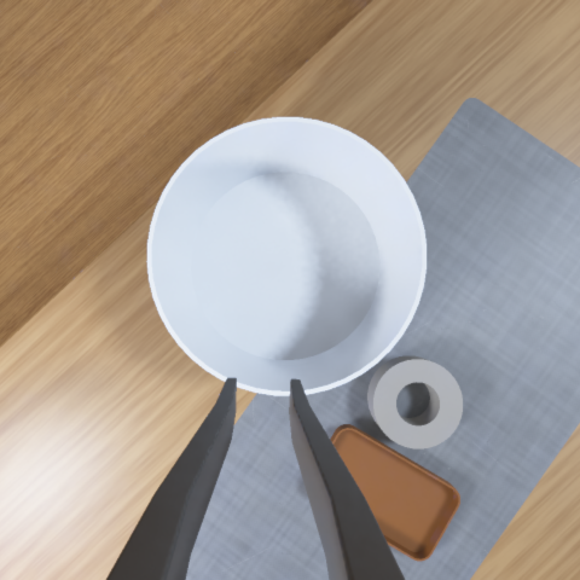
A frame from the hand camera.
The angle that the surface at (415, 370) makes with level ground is 0 deg.
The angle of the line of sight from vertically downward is 2 deg.
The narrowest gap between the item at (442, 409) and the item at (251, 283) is 3.1 centimetres.
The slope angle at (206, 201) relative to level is 83 deg.
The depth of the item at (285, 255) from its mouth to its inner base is 6.8 centimetres.
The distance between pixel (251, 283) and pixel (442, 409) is 17.0 centimetres.
